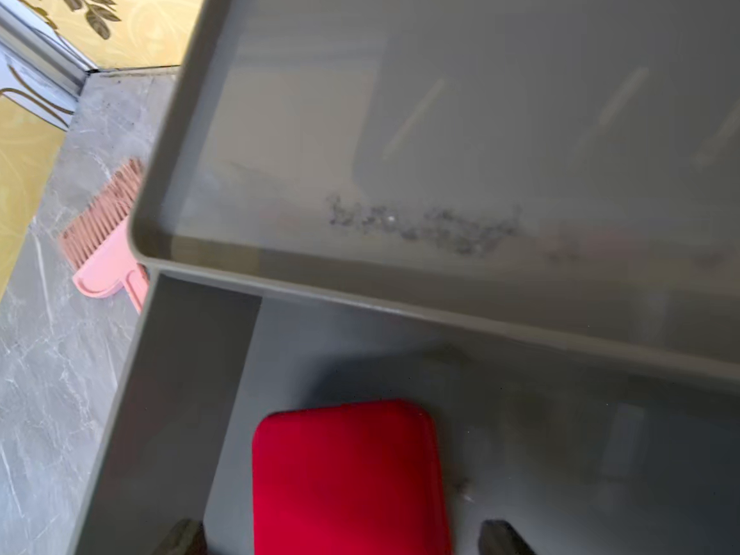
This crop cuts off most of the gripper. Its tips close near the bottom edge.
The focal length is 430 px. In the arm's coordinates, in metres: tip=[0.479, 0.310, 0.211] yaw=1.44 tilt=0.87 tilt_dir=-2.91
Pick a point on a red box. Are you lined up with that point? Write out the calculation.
Red box: pixel (347, 511)
Going straight down, the gripper lands at: (364, 531)
Gap right in the image ≈ -0.004 m
Gap up in the image ≈ 0.003 m
Image right, in the arm's axes = (cos(yaw), sin(yaw)) = (cos(1.44), sin(1.44)) = (0.130, 0.991)
Image up, in the arm's axes = (-sin(yaw), cos(yaw)) = (-0.991, 0.130)
Move = gap right · image right + gap up · image up = -0.004 · (0.130, 0.991) + 0.003 · (-0.991, 0.130) = (-0.003, -0.004) m
New position = tip + move = (0.479, 0.310) + (-0.003, -0.004) = (0.476, 0.306) m
Length of the move = √((-0.003)² + (-0.004)²) = 0.005 m
Lined up (within 0.02 m)? 0.005 < 0.02, so yes
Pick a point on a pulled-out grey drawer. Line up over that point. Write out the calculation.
Pulled-out grey drawer: pixel (171, 418)
Going straight down, the gripper lands at: (364, 531)
Gap right in the image ≈ -0.068 m
Gap up in the image ≈ 0.027 m
Image right, in the arm's axes = (cos(yaw), sin(yaw)) = (cos(1.44), sin(1.44)) = (0.130, 0.991)
Image up, in the arm's axes = (-sin(yaw), cos(yaw)) = (-0.991, 0.130)
Move = gap right · image right + gap up · image up = -0.068 · (0.130, 0.991) + 0.027 · (-0.991, 0.130) = (-0.036, -0.064) m
New position = tip + move = (0.479, 0.310) + (-0.036, -0.064) = (0.443, 0.246) m
Length of the move = √((-0.036)² + (-0.064)²) = 0.073 m
Lined up before the move (within 0.02 m)? 0.073 ≥ 0.02, so no
